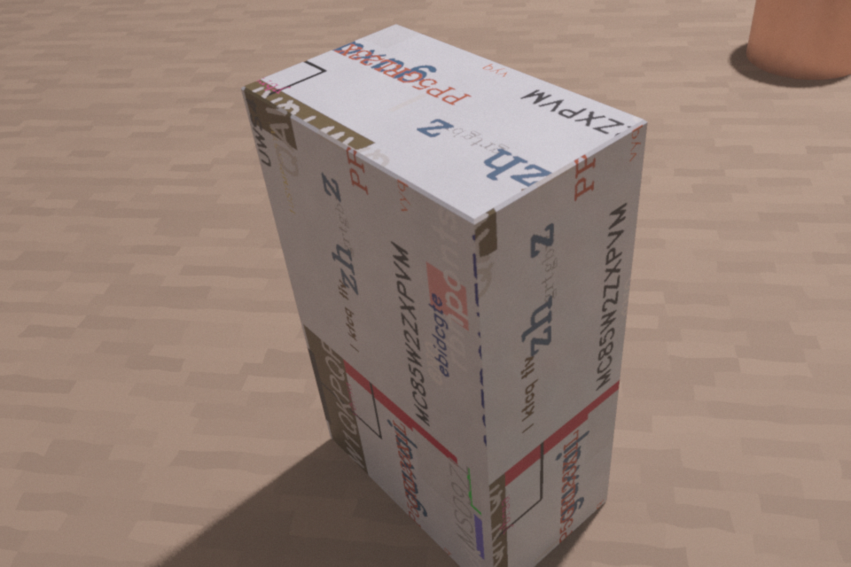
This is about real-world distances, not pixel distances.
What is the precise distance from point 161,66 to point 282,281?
0.342 meters

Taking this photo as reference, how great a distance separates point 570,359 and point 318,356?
11.0 centimetres

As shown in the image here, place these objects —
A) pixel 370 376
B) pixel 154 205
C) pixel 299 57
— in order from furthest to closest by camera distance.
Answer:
pixel 299 57
pixel 154 205
pixel 370 376

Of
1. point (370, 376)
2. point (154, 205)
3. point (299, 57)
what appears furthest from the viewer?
point (299, 57)

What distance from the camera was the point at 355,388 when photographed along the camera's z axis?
0.943ft

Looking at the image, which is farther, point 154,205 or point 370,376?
point 154,205

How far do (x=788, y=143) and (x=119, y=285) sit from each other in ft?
1.378

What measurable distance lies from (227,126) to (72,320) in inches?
8.44

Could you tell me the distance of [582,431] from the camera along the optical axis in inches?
10.35

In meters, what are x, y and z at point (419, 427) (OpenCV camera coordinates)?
(-0.002, 0.047, 0.257)

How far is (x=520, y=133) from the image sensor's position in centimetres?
20.1

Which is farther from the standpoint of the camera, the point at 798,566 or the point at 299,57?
the point at 299,57

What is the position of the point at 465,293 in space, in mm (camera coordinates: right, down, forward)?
(10, 2, 191)

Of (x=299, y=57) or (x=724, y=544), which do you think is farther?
(x=299, y=57)

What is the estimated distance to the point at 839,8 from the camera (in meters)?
0.526

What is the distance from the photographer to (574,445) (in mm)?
264

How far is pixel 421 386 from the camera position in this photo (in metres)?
0.240

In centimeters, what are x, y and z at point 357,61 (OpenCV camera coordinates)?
(-2.1, -7.0, 24.4)

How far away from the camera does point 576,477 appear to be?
0.278m

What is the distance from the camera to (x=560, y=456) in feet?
0.855

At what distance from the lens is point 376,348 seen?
25.4 cm

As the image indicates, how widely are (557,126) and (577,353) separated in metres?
0.071

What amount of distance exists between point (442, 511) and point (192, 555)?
0.343 ft
